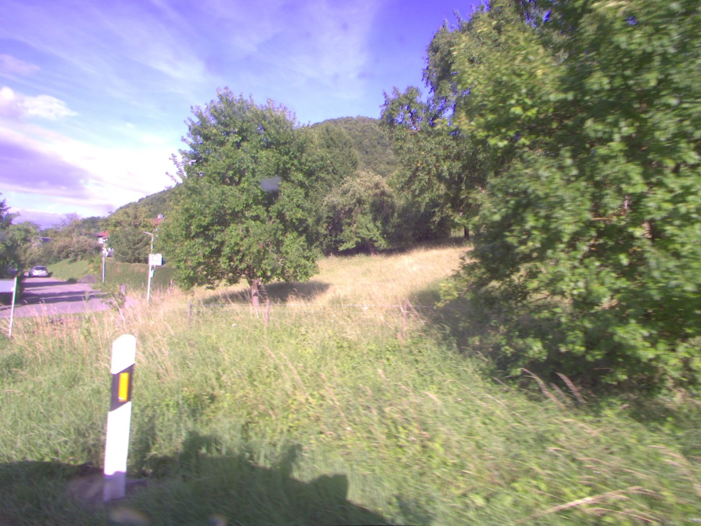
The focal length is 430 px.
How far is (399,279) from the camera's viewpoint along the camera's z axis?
22.1m

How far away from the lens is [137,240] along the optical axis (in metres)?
49.6

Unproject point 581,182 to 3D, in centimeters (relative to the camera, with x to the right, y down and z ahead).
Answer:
(210, -71, 382)

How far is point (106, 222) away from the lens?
6584 centimetres

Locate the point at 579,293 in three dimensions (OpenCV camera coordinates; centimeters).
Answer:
(223, 28, 406)

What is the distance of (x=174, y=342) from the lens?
7587 millimetres

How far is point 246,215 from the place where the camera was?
1660cm

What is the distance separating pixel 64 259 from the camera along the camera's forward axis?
72.1 m

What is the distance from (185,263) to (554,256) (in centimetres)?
1250

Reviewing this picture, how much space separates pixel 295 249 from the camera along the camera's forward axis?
585 inches

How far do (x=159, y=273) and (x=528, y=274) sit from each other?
1235 inches

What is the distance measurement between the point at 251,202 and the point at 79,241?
2504 inches

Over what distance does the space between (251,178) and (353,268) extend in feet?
55.1

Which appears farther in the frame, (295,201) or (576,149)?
(295,201)

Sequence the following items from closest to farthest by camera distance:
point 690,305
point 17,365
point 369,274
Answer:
point 690,305
point 17,365
point 369,274

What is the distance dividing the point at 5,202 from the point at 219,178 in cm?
1974

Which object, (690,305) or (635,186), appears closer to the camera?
(690,305)

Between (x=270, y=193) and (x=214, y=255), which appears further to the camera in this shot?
(x=214, y=255)

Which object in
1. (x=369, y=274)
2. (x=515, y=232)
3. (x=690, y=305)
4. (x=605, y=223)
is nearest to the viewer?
(x=690, y=305)

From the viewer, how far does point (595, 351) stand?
491 cm

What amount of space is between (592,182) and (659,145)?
532mm

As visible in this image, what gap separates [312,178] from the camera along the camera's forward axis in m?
15.3

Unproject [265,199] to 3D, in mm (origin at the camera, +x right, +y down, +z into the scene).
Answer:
(-2972, -2149, 15360)
